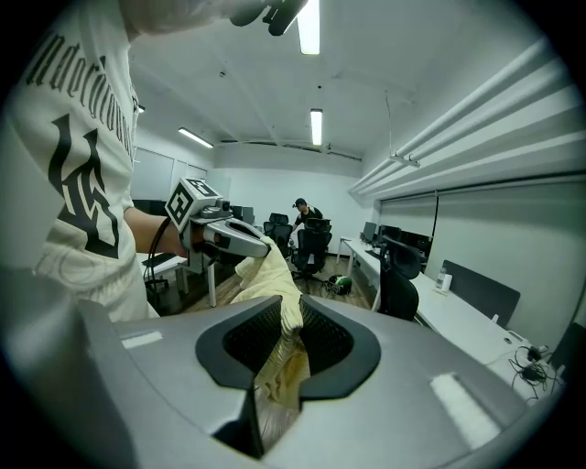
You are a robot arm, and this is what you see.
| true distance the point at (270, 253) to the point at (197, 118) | 5.18 m |
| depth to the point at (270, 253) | 0.21 m |
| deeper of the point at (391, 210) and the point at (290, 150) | the point at (290, 150) |
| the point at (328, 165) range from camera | 4.17 m |
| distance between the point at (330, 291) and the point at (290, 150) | 4.36 m |
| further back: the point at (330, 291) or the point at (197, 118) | the point at (197, 118) |
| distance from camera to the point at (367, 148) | 3.47 m |
